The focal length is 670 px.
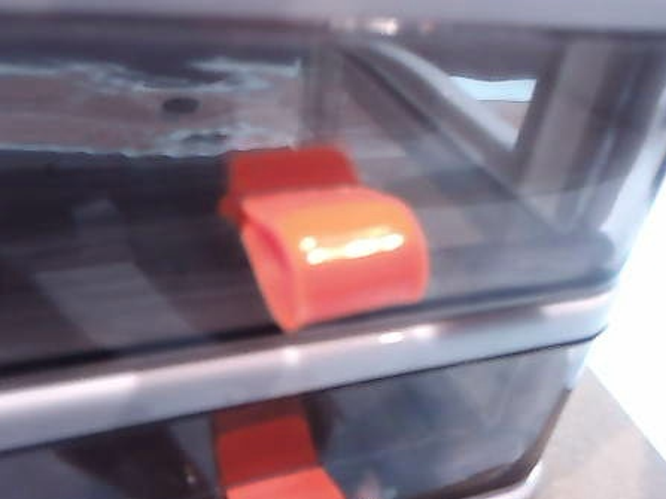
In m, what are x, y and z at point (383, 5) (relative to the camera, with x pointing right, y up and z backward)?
(0.005, 0.025, -0.071)

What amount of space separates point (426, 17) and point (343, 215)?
2.3 cm

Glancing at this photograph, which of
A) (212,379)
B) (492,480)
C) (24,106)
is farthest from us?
(492,480)

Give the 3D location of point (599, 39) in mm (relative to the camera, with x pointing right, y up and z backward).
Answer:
(31, 25, -80)

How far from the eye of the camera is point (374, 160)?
0.082m

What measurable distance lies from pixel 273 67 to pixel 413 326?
41 millimetres

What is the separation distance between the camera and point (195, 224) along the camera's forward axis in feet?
0.259

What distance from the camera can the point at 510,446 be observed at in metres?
0.118

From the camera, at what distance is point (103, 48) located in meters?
0.067

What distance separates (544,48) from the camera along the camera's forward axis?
7.9 cm

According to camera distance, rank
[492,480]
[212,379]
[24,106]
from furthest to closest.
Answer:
[492,480] → [212,379] → [24,106]

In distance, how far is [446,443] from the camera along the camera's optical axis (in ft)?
0.367

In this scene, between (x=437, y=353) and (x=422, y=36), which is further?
(x=437, y=353)

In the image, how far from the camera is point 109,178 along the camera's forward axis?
73mm

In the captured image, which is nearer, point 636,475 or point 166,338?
point 166,338

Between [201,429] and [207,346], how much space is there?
1.2 centimetres

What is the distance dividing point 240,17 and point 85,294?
36mm

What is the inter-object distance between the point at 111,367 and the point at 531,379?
65 millimetres

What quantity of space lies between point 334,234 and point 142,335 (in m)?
0.028

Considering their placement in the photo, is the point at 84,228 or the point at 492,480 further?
the point at 492,480

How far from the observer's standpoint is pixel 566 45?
0.259 ft

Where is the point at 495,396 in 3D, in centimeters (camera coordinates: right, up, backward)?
(2.7, -2.4, -10.9)

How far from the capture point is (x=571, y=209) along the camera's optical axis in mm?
94
